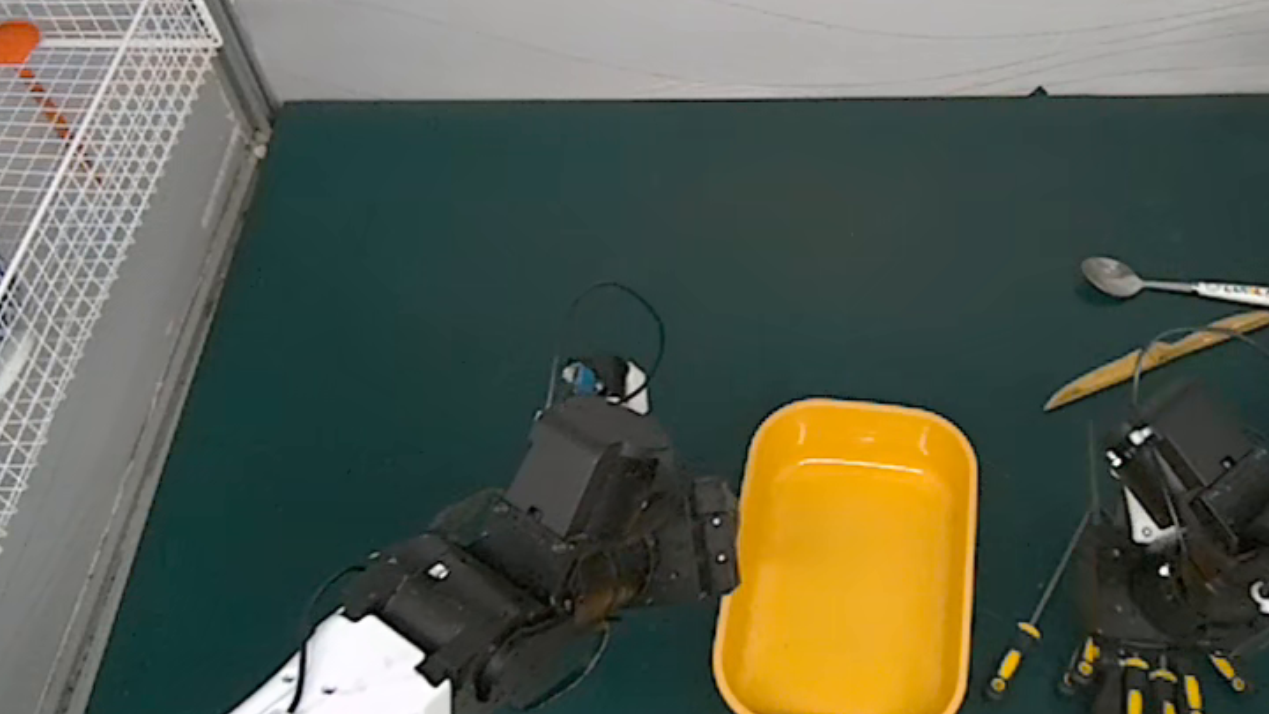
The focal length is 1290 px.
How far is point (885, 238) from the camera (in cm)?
112.4
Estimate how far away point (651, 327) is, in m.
0.699
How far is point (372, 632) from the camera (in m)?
0.551
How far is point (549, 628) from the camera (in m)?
0.590
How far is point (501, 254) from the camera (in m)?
1.099
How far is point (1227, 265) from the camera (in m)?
1.116
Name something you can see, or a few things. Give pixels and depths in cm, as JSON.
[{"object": "spoon with white cartoon handle", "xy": [1097, 272], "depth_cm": 109.5}]
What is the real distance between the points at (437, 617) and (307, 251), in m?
0.634
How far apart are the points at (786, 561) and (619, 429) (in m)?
0.325
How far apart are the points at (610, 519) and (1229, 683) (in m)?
0.484
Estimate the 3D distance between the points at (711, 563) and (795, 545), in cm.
21.6
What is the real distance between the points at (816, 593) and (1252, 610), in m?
0.384
